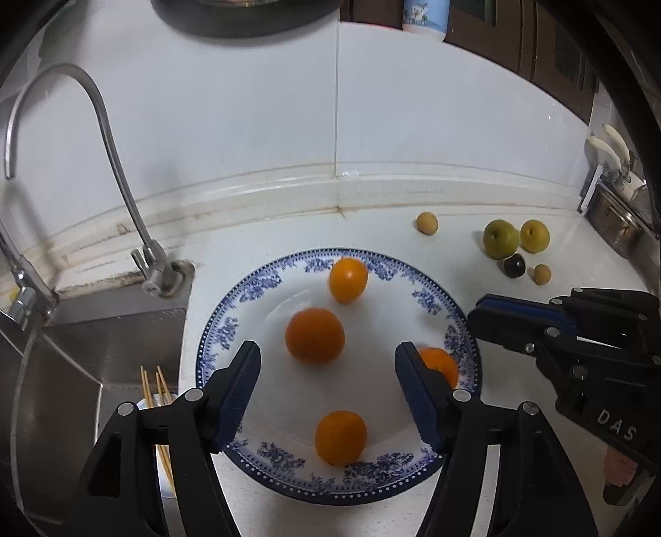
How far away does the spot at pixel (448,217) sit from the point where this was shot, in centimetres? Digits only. 32.9
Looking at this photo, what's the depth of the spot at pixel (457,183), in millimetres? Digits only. 330
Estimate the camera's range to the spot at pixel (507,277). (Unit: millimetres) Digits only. 248
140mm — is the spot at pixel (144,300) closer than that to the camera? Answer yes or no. No.
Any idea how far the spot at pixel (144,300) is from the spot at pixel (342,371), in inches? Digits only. 9.3
